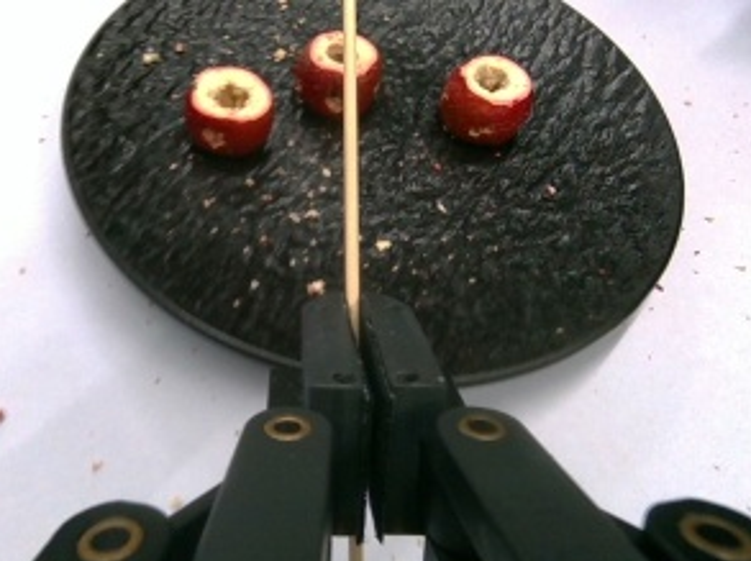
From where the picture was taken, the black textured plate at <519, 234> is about 18 centimeters away.
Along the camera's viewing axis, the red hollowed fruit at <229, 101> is 19 centimeters out.
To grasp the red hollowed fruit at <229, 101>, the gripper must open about 3 centimeters.
